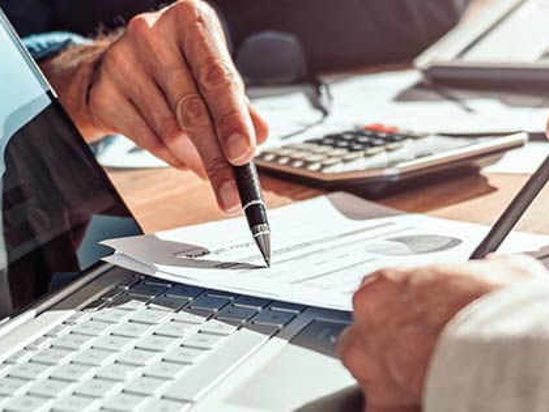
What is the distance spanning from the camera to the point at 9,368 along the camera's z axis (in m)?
0.57

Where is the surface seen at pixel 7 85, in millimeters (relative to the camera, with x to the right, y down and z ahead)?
(-153, -69, 735)

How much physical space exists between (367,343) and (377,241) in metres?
0.26

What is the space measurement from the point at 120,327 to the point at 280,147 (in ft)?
1.45

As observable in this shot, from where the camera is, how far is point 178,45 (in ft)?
2.96

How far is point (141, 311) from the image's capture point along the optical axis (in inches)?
25.2

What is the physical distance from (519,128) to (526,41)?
1.02ft

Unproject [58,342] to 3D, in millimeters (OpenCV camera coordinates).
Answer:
(-101, 63, 601)

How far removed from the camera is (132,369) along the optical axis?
566mm

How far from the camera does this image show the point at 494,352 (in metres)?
0.45

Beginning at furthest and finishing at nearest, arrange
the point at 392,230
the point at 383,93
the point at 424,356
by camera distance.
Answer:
the point at 383,93 → the point at 392,230 → the point at 424,356

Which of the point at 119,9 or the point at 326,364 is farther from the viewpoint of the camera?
the point at 119,9

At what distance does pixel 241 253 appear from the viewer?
752 mm

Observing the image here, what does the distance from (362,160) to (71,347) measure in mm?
418

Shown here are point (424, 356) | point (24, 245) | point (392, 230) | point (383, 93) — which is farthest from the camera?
point (383, 93)

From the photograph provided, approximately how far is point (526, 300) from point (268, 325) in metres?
0.18

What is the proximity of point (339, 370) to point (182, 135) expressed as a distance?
0.37 meters

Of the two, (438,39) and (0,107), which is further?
(438,39)

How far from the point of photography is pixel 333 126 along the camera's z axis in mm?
1161

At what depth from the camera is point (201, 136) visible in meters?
0.85

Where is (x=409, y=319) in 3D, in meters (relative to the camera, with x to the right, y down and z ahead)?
(0.05, 0.05, 0.54)

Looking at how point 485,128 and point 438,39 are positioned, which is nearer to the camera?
point 485,128

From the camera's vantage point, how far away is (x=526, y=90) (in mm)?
1328
